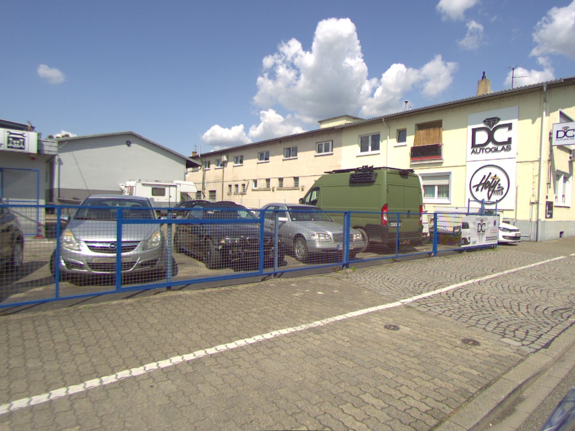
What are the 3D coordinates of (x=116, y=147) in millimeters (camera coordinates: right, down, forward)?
(-14935, -5733, 31468)

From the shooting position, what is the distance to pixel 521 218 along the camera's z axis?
17.4 metres

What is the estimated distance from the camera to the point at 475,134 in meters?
19.0

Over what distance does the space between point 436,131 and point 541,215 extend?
701cm

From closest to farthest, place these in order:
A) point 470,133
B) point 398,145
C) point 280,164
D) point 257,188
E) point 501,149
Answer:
point 501,149 → point 470,133 → point 398,145 → point 280,164 → point 257,188

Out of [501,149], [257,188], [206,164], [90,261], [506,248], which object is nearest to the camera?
[90,261]

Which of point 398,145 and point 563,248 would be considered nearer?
point 563,248

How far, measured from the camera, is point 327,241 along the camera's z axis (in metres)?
8.45

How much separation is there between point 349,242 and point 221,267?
2.91 m

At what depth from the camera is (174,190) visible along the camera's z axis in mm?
27546

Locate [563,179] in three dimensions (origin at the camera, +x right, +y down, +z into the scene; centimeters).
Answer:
(1459, -184, 1847)

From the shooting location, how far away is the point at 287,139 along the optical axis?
31.9 metres

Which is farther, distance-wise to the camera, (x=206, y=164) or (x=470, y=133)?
(x=206, y=164)

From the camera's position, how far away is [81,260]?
217 inches

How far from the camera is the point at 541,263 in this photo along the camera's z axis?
9642 mm

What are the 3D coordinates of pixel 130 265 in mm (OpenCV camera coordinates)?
(-2279, 703, 5274)

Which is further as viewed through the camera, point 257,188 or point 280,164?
point 257,188

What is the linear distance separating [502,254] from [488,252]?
791 millimetres

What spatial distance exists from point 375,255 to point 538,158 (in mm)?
12357

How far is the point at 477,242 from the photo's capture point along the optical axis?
12.1 metres

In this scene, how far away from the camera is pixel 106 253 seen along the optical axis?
18.3 feet

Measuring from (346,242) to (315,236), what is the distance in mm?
869

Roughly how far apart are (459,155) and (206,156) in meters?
31.4
